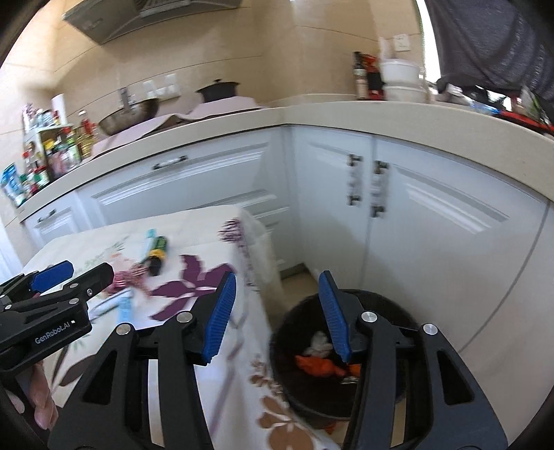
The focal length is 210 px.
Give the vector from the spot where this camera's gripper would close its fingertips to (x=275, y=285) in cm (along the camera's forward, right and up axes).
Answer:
(42.0, -0.8, -12.7)

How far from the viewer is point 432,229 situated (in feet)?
0.95

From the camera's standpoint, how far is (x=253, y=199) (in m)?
0.78

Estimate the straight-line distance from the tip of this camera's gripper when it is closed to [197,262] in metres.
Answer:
0.18

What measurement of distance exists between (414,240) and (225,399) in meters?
0.38

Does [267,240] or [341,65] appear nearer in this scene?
[267,240]

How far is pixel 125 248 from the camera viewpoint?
32.3 centimetres

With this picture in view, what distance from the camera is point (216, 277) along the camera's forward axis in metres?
0.24

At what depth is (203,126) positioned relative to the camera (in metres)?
0.58

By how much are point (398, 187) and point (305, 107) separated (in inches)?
13.18

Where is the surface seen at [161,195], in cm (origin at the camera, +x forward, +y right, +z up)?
(63.8, -38.9, 9.5)

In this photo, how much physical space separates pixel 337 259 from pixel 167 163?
0.62m

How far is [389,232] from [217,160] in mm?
554

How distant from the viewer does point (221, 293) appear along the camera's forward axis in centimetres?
9.8

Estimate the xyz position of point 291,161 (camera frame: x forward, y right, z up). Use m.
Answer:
(0.757, 0.049, 0.227)

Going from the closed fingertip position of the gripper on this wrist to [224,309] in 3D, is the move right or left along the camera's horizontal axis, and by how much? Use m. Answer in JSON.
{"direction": "left", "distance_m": 0.027}

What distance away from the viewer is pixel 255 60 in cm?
97.7

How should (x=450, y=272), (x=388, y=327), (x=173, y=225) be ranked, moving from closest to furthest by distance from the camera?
(x=388, y=327)
(x=450, y=272)
(x=173, y=225)

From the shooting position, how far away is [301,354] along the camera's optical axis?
40.8cm

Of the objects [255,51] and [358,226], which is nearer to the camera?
[358,226]

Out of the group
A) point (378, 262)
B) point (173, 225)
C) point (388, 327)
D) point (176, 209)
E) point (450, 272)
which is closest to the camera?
point (388, 327)

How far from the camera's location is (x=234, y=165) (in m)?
0.69

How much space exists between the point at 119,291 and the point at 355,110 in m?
0.48

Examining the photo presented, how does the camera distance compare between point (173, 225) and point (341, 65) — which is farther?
point (341, 65)

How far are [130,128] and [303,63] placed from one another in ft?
2.34

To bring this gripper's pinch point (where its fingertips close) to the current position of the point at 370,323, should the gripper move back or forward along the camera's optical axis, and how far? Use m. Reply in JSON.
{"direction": "back", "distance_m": 0.059}

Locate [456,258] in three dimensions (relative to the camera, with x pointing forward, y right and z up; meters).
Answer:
(0.249, 0.286, -0.056)
